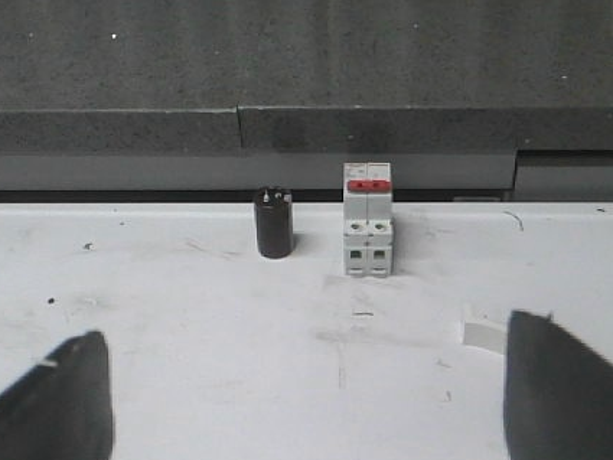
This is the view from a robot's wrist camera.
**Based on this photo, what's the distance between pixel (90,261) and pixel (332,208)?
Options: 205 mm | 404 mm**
205 mm

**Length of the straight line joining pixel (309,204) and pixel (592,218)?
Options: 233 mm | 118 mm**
233 mm

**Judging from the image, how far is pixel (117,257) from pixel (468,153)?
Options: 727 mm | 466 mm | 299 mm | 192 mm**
299 mm

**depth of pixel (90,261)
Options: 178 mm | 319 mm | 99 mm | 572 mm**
572 mm

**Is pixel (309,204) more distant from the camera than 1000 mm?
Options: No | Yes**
No

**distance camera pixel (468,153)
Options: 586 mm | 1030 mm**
586 mm

